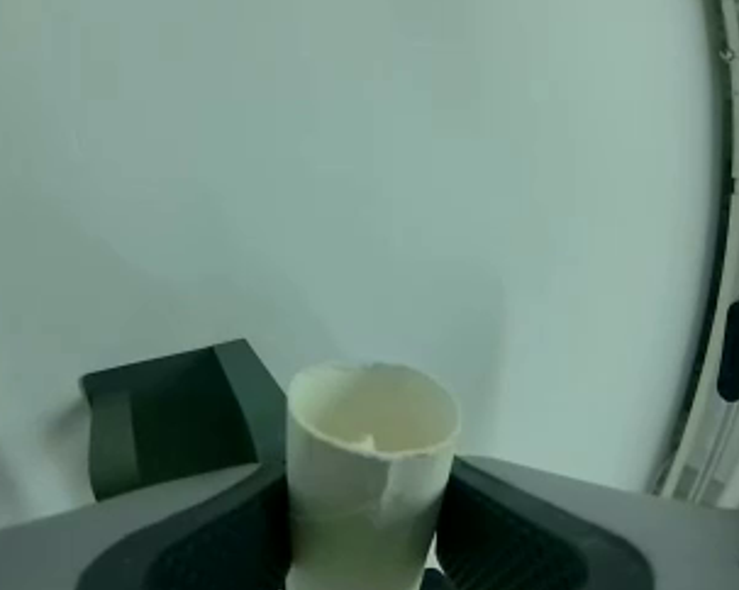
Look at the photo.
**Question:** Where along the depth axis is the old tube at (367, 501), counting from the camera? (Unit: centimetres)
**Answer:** It's 7.1 cm away.

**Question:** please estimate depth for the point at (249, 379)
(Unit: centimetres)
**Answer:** Roughly 17.5 cm.

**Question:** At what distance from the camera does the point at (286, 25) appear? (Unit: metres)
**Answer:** Roughly 0.183 m.

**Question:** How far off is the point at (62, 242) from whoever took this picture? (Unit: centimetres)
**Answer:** Roughly 14.8 cm.

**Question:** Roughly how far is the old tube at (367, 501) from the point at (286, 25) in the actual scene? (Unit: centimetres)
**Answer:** approx 23.5 cm

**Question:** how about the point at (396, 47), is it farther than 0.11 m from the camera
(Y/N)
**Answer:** Y.

